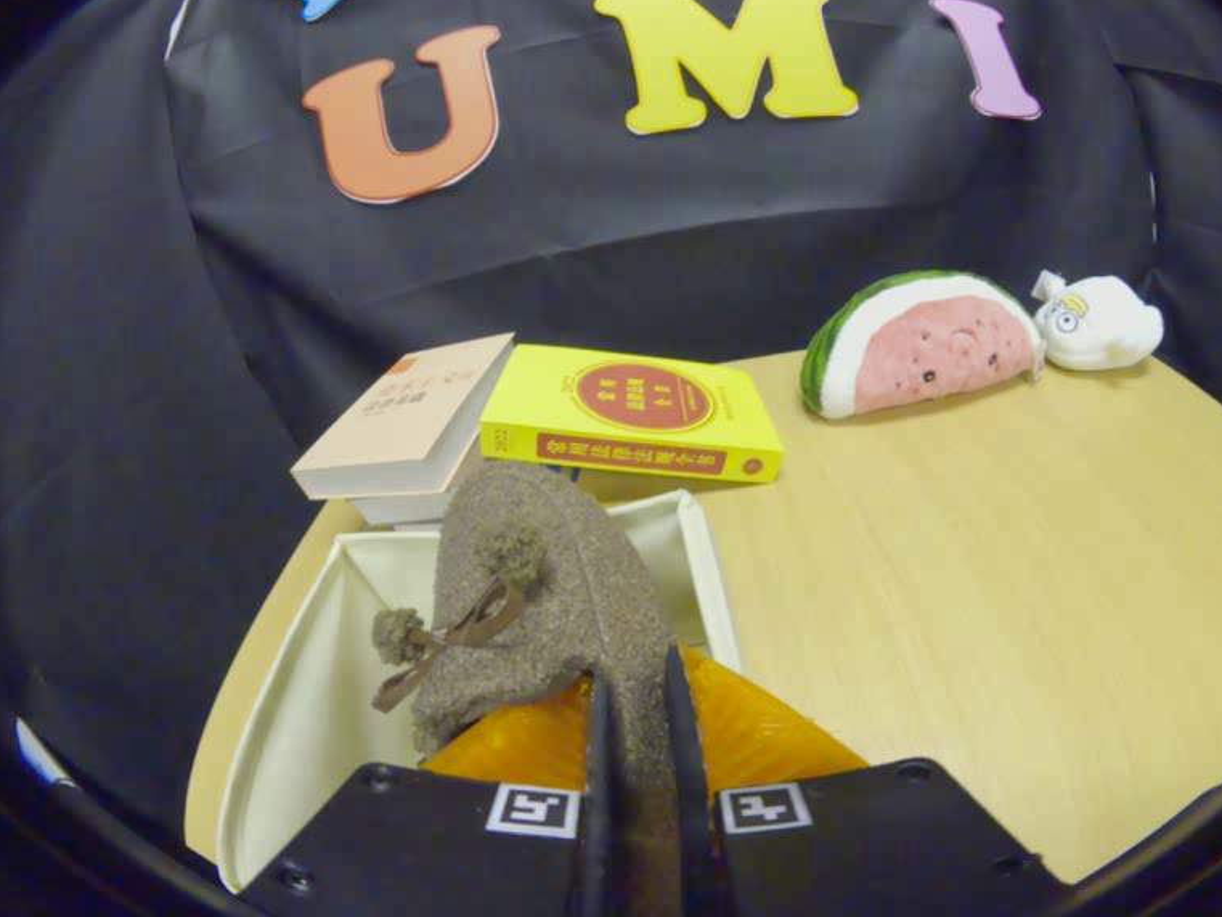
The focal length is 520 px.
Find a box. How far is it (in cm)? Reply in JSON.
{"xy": [320, 731], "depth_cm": 15.4}
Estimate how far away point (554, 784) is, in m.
0.07
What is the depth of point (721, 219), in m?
0.70
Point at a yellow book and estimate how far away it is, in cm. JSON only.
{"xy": [598, 410], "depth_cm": 45.0}
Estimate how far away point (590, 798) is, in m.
0.07
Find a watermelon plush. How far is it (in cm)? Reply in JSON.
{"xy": [933, 338], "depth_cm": 47.5}
